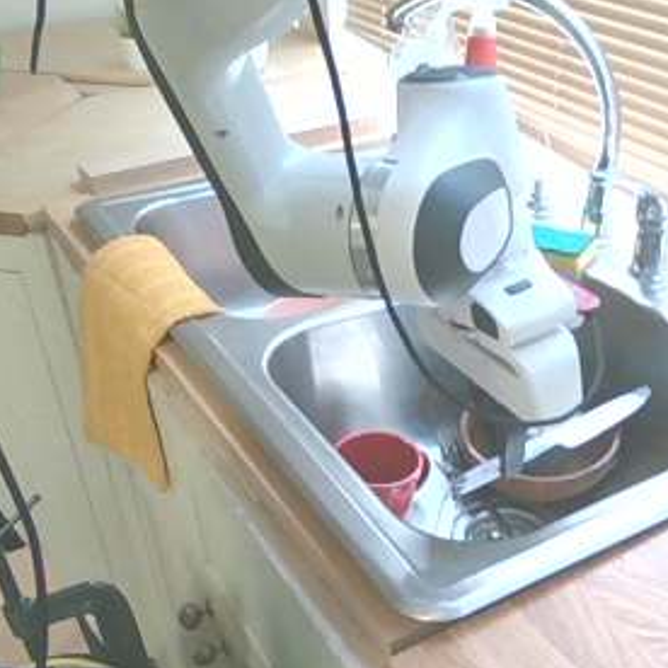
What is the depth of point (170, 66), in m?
0.507
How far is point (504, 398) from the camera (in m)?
0.747
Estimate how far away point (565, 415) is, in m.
0.705
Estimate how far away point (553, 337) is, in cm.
68.7
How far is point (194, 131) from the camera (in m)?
0.560
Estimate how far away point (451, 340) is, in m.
0.794
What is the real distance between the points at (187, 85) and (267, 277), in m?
0.150
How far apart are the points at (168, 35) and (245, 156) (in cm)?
11.3
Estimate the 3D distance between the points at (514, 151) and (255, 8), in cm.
25.0
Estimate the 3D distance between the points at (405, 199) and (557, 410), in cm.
20.3
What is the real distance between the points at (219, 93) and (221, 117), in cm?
1.6
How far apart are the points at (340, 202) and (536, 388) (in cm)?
19.1
